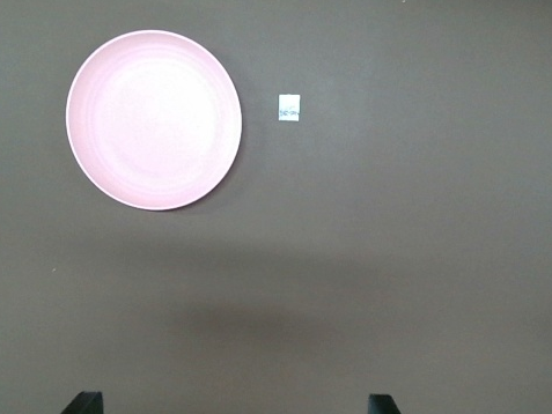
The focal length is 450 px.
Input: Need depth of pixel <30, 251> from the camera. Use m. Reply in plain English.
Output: The range from the camera to pixel <30, 251> is 0.54 metres.
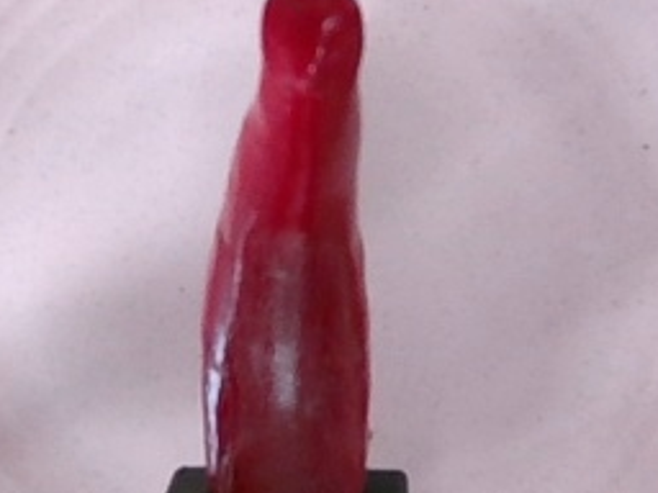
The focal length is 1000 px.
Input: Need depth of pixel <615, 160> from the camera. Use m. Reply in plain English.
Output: The range from the camera to pixel <615, 160> is 0.21 metres.
